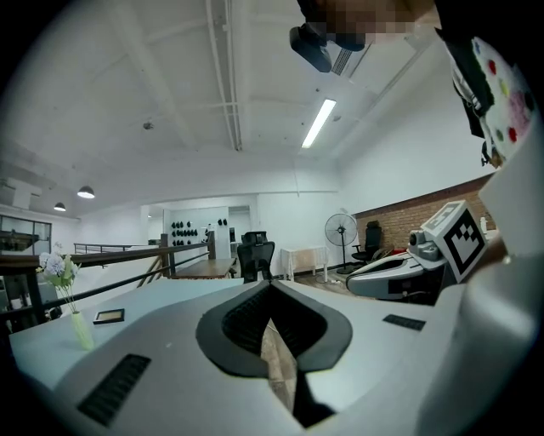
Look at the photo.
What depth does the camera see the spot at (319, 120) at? about 1.76 metres
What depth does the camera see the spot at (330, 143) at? about 2.93 metres
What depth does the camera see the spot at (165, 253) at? about 1.17 metres
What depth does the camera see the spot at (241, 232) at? about 5.31 metres
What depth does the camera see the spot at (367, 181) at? about 2.44 metres
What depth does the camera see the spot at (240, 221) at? about 5.30 metres
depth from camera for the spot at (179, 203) about 4.07 metres
